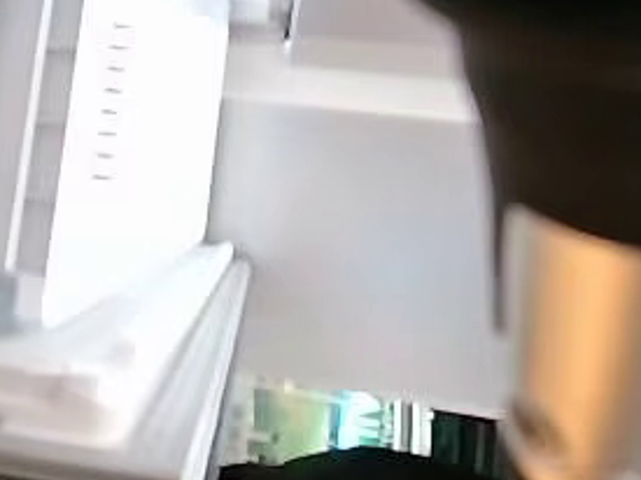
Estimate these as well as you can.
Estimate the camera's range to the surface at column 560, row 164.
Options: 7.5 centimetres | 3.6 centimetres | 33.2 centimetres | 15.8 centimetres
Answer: 7.5 centimetres
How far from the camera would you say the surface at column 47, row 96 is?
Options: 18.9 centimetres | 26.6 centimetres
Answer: 26.6 centimetres
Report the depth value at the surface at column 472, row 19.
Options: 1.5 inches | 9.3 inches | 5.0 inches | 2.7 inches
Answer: 2.7 inches
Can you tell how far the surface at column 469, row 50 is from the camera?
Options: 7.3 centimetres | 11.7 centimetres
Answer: 7.3 centimetres
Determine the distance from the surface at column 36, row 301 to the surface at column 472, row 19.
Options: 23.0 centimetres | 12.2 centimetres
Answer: 23.0 centimetres
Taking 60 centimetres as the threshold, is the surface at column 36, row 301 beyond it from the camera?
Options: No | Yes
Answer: No
